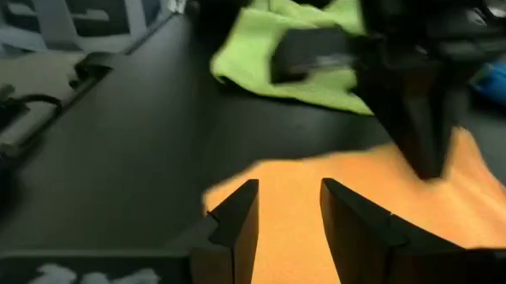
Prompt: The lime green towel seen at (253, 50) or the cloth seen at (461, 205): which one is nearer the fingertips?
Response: closer: the cloth

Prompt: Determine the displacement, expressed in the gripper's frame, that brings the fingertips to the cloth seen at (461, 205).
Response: right by 12.8 cm, down by 5.3 cm and forward by 6.9 cm

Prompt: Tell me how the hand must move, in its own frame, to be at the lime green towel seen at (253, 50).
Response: left by 2.2 cm, up by 4.3 cm and forward by 23.0 cm

